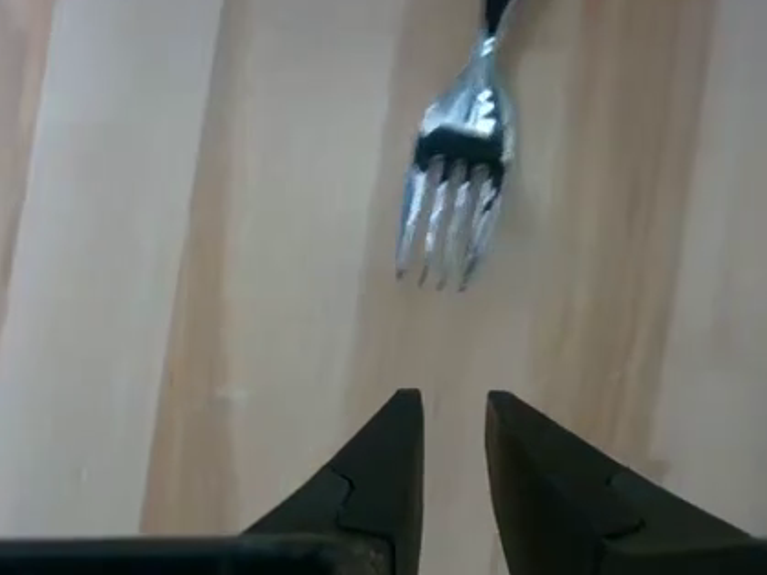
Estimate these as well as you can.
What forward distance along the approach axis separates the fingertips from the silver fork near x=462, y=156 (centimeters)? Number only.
5.7
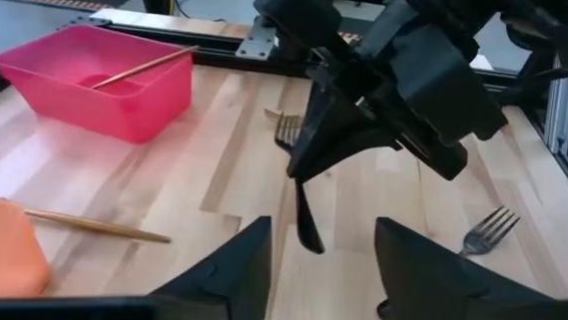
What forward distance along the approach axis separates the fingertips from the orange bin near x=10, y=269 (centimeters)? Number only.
7.8
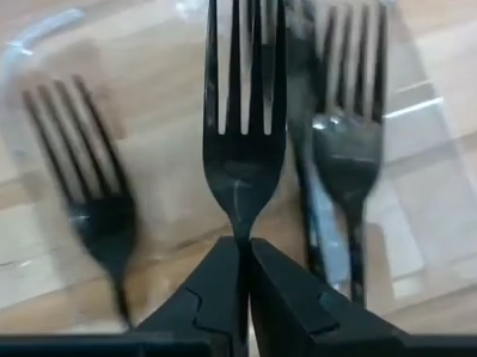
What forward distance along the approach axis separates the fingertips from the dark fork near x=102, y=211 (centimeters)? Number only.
2.8
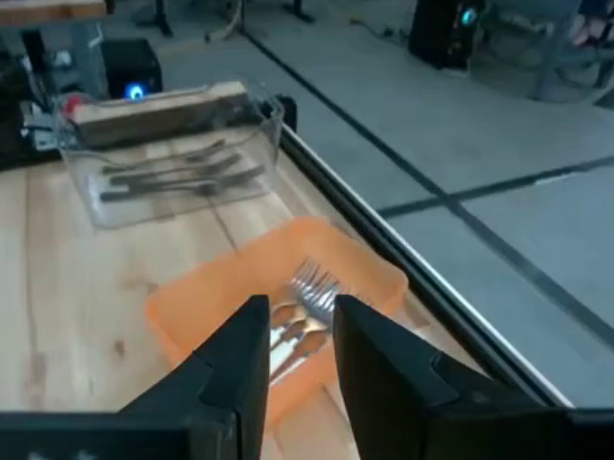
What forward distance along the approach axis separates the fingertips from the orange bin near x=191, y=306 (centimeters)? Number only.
26.0
